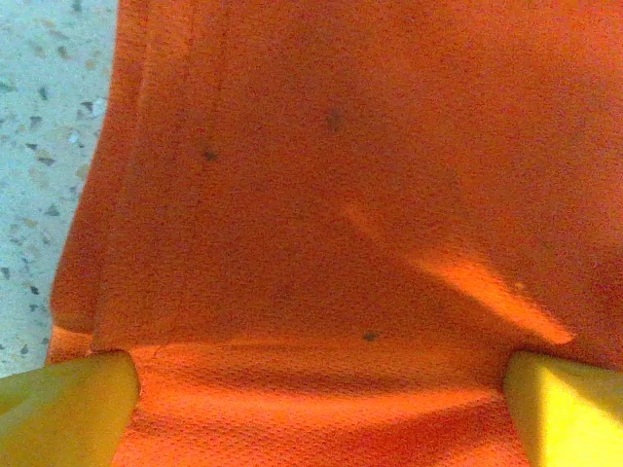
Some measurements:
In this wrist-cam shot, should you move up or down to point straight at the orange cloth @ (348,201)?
up
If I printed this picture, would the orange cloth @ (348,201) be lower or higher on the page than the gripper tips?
higher
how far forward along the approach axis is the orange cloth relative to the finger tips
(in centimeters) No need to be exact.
~1 centimetre
